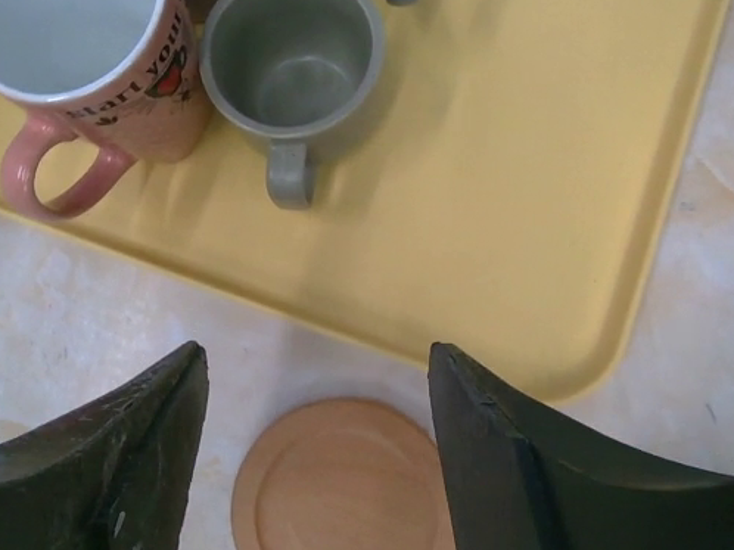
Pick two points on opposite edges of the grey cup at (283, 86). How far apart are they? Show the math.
Physical size: about 6.3 cm
Endpoints: (229, 120), (382, 26)
Size in the image = sqrt((382 - 229)^2 + (120 - 26)^2) = 180 px
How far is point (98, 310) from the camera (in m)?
0.252
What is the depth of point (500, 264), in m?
0.238
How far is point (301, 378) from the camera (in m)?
0.240
